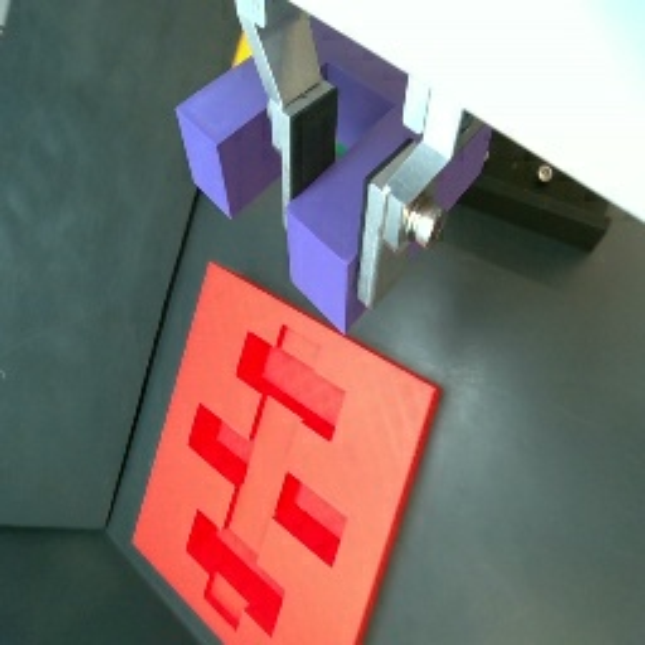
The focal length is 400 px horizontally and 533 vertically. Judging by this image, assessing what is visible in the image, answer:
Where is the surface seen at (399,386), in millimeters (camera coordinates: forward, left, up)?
(303, -65, -35)

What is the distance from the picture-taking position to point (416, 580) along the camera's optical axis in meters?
0.336

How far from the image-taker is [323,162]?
0.159 meters

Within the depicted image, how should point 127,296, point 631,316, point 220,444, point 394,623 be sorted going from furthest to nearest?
point 127,296 > point 220,444 > point 394,623 > point 631,316

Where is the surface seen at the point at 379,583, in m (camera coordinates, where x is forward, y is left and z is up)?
(0.332, -0.054, -0.164)

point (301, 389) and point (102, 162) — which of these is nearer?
point (301, 389)

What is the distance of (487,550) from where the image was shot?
1.037 ft

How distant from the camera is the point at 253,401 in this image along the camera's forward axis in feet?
1.165

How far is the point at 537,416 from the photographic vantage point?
309mm

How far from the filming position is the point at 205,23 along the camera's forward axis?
0.440 meters

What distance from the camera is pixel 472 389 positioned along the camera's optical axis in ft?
1.085

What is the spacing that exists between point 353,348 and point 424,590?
0.167 m

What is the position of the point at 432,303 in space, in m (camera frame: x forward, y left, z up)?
(0.350, -0.104, 0.014)

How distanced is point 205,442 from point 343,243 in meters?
0.310

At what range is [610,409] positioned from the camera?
0.953 feet

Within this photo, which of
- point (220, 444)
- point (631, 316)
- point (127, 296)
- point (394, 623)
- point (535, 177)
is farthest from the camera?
point (127, 296)

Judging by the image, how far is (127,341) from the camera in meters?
0.463

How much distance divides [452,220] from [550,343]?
0.363 ft

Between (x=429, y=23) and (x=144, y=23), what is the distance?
0.450 metres

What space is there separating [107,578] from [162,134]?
38.4cm

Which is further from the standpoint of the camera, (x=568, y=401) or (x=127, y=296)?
(x=127, y=296)

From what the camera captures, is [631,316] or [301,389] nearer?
[631,316]
